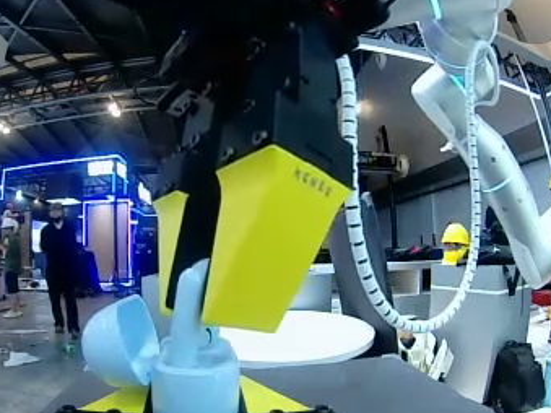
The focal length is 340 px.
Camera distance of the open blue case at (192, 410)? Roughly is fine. 7 centimetres
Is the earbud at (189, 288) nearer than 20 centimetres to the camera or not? yes
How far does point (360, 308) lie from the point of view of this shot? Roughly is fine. 122 centimetres
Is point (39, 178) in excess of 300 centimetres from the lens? yes
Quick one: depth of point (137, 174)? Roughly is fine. 573 centimetres
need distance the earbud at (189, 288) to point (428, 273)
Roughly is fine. 288 centimetres
